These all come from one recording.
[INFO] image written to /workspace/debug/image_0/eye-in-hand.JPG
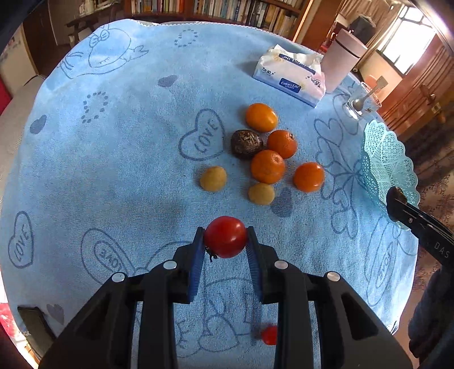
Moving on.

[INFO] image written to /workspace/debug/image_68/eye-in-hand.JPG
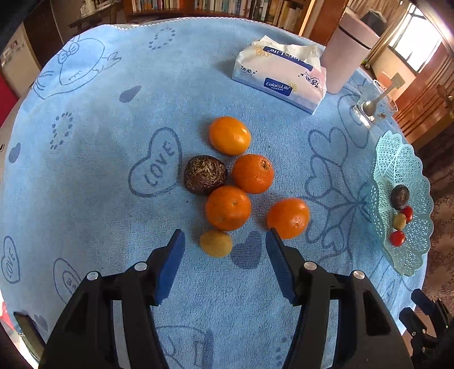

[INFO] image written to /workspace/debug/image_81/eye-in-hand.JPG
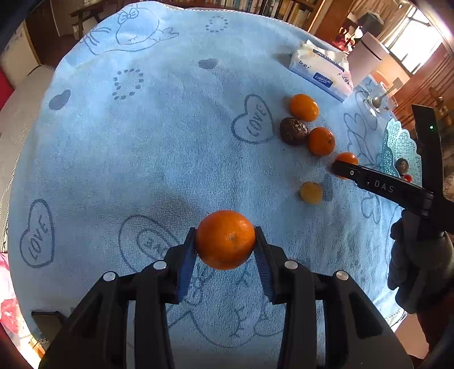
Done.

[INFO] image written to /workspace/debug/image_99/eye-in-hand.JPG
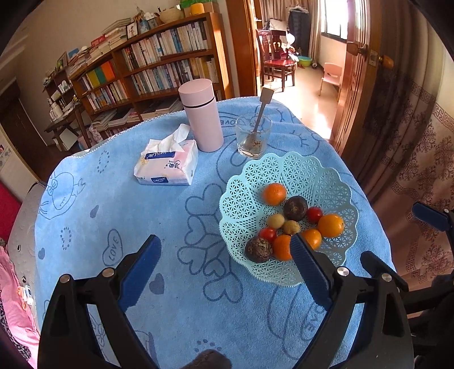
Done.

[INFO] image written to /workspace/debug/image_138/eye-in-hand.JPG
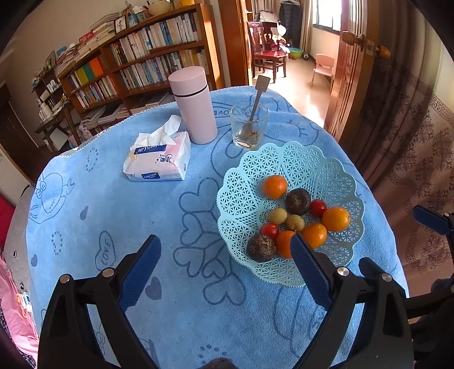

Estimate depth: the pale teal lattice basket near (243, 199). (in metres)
0.274
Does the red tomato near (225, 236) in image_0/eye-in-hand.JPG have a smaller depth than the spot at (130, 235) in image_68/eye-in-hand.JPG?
yes
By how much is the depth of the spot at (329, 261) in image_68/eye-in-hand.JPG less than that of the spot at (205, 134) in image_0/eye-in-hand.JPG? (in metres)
0.053
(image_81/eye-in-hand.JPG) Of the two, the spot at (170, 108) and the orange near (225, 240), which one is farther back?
spot at (170, 108)
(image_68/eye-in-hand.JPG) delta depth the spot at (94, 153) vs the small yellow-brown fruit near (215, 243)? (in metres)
0.027
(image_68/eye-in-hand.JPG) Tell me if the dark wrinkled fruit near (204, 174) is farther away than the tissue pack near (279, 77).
no
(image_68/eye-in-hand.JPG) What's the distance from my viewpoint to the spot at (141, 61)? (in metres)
0.218
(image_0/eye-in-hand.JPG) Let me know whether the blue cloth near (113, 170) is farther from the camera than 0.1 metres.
yes
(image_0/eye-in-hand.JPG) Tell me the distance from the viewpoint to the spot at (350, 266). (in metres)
0.189
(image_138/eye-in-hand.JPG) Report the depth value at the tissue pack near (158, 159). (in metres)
0.292
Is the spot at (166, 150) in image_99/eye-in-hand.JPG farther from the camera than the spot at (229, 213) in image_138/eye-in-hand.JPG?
yes
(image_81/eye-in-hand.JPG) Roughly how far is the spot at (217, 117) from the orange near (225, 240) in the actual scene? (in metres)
0.152
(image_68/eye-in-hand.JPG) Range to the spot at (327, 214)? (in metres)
0.176
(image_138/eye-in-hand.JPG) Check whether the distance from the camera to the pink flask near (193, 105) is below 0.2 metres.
no
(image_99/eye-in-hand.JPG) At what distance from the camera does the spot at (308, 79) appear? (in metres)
2.405
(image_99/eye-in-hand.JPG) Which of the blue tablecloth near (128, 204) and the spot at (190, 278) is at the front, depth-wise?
spot at (190, 278)
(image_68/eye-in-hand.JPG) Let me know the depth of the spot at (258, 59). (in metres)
0.180
